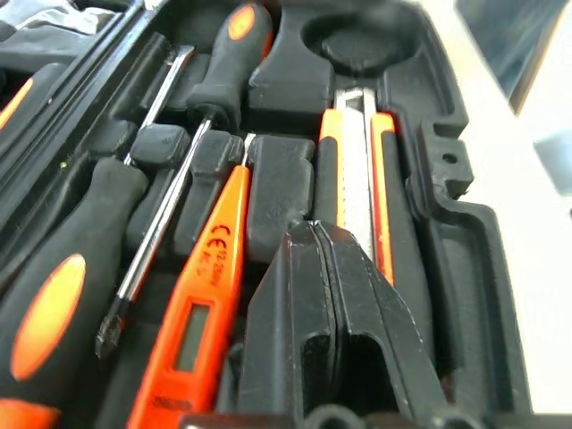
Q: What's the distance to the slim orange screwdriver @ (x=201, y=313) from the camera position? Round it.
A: I'd say 9 cm.
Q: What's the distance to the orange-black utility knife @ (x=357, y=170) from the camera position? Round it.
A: I'd say 13 cm.
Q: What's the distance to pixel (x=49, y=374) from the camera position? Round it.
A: I'd say 8 cm.
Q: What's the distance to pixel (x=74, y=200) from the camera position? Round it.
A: I'd say 12 cm.
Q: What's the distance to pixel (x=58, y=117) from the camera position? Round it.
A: I'd say 13 cm.
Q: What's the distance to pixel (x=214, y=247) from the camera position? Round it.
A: I'd say 11 cm.
